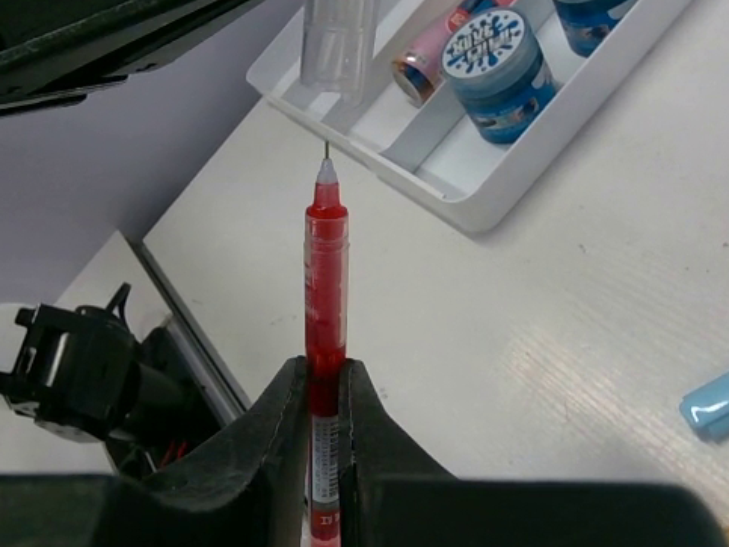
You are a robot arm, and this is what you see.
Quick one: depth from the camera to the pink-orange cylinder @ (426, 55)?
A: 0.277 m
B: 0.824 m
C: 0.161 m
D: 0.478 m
D
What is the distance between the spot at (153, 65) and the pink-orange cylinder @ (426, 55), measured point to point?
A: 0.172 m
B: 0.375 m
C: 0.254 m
B
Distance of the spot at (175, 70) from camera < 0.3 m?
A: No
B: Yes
A
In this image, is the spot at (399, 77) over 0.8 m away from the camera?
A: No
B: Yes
A
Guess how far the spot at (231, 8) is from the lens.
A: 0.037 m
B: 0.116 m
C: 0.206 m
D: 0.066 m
B
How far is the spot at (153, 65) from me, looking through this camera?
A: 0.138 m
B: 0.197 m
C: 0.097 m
A
